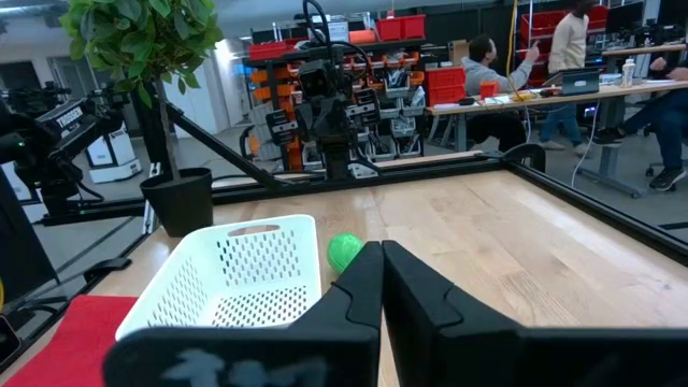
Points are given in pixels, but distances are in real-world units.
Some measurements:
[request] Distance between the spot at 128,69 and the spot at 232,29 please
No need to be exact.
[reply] 396 cm.
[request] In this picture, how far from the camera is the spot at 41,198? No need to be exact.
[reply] 67 cm.
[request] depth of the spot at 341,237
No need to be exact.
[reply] 41 cm.
